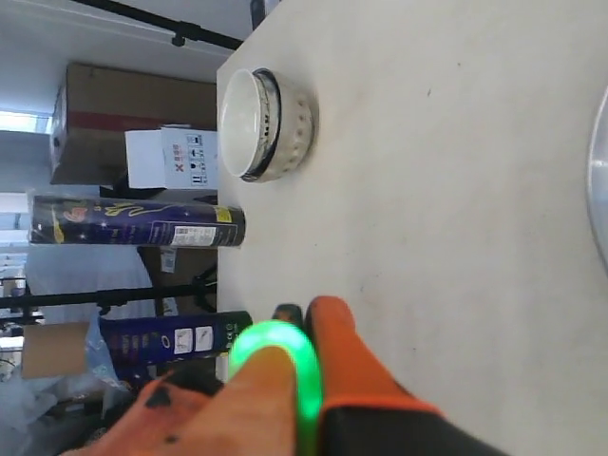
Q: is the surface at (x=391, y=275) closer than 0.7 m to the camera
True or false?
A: true
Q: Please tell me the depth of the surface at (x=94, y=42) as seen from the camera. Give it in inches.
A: About 63.4 in from the camera.
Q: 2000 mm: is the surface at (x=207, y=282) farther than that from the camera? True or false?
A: false
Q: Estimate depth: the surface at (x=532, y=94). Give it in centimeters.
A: 32.8 cm from the camera.
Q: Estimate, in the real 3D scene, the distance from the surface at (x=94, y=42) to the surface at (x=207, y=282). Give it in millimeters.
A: About 913 mm, straight-line.
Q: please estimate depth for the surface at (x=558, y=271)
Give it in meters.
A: About 0.309 m from the camera.
